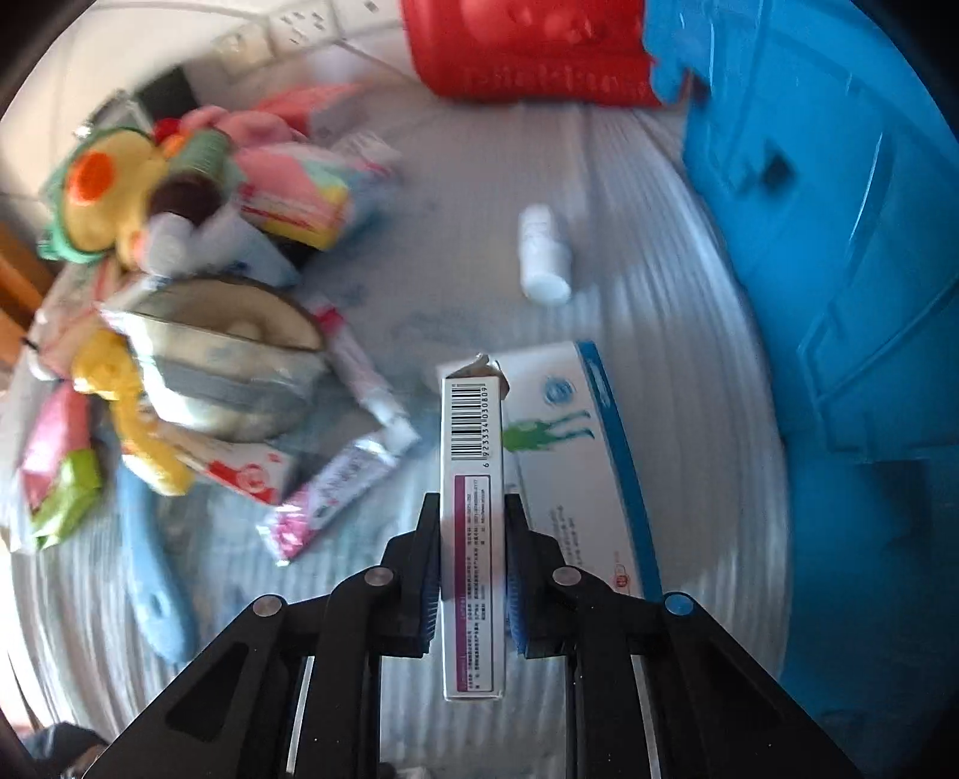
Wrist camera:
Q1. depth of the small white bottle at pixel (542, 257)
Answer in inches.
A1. 6.6 inches

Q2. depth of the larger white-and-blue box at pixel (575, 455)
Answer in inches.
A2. 5.4 inches

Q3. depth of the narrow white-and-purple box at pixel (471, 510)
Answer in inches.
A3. 4.0 inches

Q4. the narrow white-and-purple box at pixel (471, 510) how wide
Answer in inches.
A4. 0.7 inches

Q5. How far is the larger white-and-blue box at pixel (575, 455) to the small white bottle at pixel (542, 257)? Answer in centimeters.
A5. 9.7 centimeters

